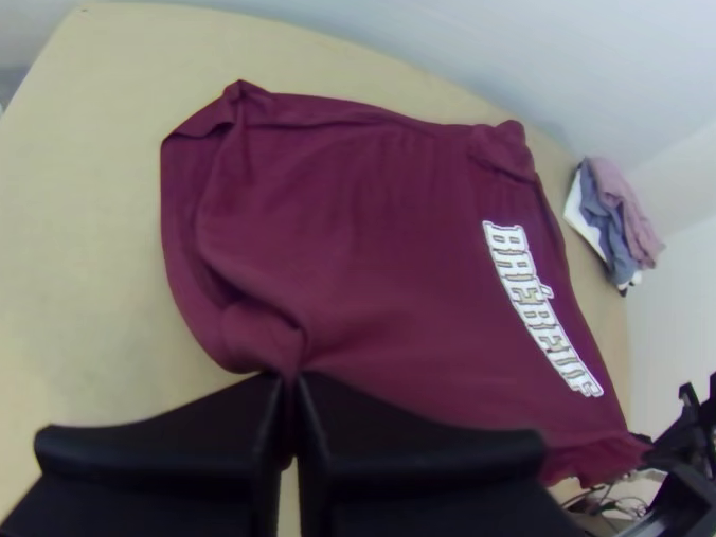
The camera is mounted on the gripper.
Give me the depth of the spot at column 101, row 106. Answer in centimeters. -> Measured from the camera, the spot at column 101, row 106 is 32 centimeters away.
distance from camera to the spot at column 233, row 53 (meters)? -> The spot at column 233, row 53 is at a depth of 0.42 meters.
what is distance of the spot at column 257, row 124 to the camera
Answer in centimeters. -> The spot at column 257, row 124 appears at a camera distance of 39 centimeters.
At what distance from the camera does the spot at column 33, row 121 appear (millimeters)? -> The depth of the spot at column 33, row 121 is 270 millimeters.
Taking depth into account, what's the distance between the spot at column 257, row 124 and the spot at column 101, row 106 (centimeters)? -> The Euclidean distance from the spot at column 257, row 124 to the spot at column 101, row 106 measures 19 centimeters.
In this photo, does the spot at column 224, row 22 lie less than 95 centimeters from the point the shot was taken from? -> yes
